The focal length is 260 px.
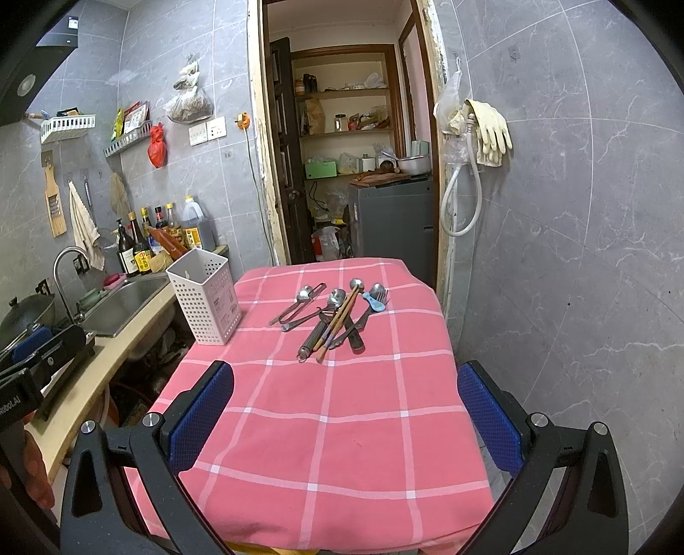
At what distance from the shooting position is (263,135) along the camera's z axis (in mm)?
856

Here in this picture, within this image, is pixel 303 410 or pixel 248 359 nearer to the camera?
pixel 303 410

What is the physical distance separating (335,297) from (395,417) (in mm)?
305

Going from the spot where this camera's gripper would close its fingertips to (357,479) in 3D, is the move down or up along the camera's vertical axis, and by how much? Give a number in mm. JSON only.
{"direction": "down", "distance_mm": 164}

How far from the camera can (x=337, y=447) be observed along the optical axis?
260 millimetres

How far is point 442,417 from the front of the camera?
278mm

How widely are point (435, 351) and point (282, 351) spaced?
0.252 m

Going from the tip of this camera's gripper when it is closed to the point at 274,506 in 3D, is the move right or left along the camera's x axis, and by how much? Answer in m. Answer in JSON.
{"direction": "left", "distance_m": 0.069}

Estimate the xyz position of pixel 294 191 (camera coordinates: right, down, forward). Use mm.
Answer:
(-336, -663, 1708)

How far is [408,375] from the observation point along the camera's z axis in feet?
1.148

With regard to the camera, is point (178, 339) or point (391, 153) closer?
point (178, 339)

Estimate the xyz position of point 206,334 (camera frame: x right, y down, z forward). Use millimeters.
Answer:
(-265, 92, 455)

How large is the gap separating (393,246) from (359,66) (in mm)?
1730

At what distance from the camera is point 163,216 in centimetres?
95.5

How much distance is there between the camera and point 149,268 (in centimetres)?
85.5

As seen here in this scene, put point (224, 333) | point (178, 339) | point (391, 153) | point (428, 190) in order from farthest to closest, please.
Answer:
point (391, 153) > point (428, 190) > point (178, 339) > point (224, 333)

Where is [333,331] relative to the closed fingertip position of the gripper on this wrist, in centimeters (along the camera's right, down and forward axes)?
(-1.8, 4.0, 32.5)

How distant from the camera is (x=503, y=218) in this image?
0.761 metres

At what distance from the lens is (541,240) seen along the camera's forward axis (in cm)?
56.9

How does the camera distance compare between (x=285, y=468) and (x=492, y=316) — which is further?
(x=492, y=316)

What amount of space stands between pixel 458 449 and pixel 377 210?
125.6 centimetres

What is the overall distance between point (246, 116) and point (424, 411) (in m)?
1.062

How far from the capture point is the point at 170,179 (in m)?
0.898

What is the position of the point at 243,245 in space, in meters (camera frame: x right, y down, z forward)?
(-0.426, -0.179, 1.055)

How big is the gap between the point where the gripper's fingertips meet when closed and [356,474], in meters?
0.188

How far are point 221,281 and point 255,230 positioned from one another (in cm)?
61.8

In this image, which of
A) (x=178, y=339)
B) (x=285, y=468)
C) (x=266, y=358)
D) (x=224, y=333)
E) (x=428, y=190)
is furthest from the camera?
(x=428, y=190)
